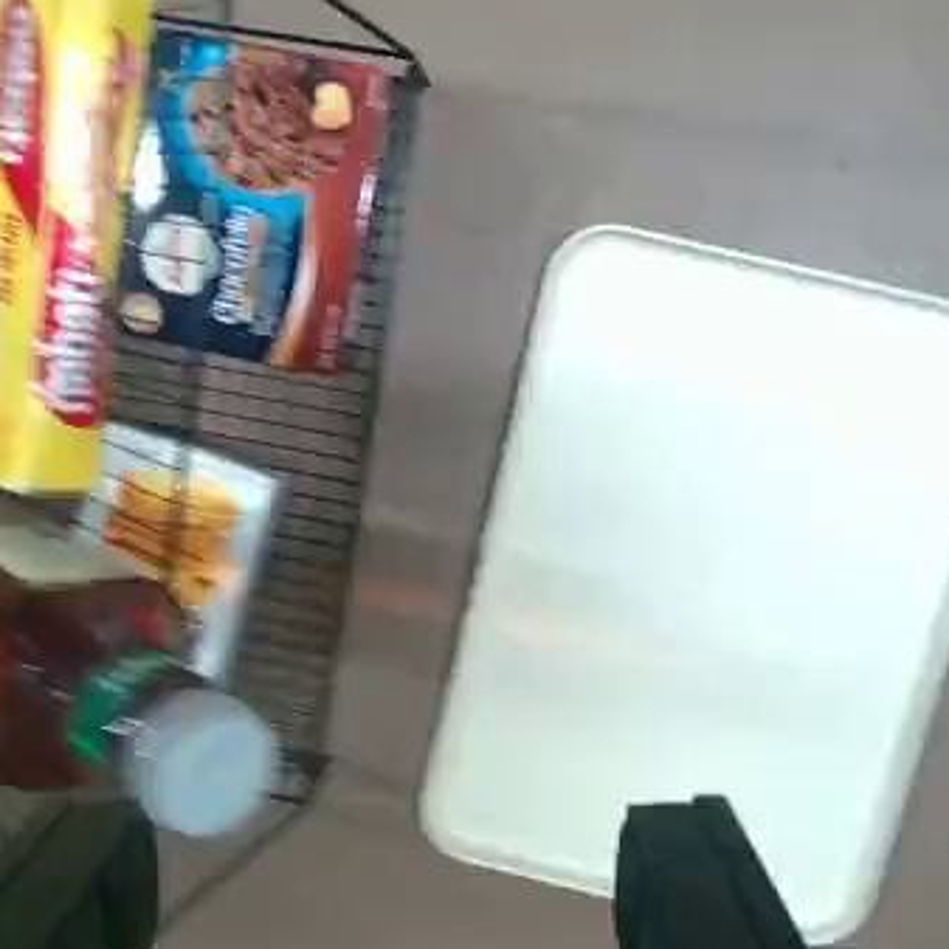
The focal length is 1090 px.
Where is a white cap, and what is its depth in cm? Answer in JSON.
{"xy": [204, 750], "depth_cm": 31.2}
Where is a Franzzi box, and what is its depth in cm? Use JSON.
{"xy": [52, 46], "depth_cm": 39.5}
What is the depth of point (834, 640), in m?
0.623
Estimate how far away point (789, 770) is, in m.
0.636
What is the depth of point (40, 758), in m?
0.349
